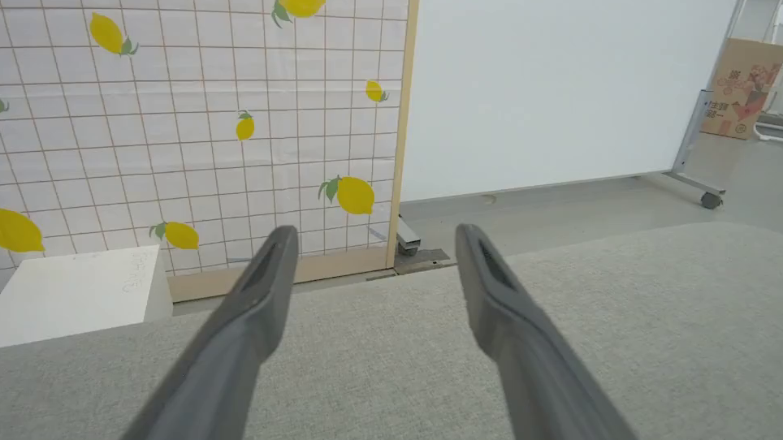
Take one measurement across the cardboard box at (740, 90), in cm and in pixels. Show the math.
True span ≈ 48.0 cm
Opposite edges: (724, 135), (759, 42)
Span in pixels = √((759 − 724)² + (135 − 42)²) = 99 px
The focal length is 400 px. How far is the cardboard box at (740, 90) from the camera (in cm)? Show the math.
Distance = focal length × true span / span in pixels = 400 × 48.0 / 99 = 193.9 cm
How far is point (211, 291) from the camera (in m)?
0.813
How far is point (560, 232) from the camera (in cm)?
113.9
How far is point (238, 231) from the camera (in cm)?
77.3
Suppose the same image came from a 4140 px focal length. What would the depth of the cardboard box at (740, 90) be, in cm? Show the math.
Distance = focal length × true span / span in pixels = 4140 × 48.0 / 99 = 2007.3 cm
